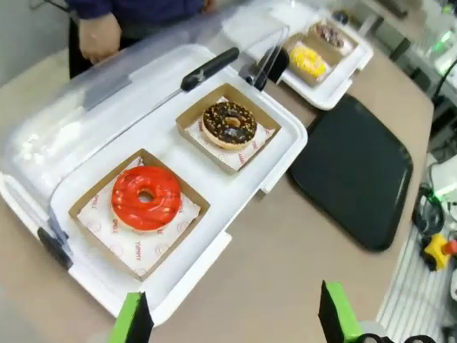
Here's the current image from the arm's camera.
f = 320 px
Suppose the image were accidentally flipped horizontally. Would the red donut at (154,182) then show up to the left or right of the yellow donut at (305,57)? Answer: Right
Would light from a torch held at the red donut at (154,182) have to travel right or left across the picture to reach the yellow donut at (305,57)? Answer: Right
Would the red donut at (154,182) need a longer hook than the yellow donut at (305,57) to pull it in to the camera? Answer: No
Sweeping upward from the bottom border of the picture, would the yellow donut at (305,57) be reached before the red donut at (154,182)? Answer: No
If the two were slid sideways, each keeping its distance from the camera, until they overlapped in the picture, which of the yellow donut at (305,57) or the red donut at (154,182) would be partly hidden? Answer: The yellow donut
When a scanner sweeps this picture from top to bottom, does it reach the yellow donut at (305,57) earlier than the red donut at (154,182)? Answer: Yes
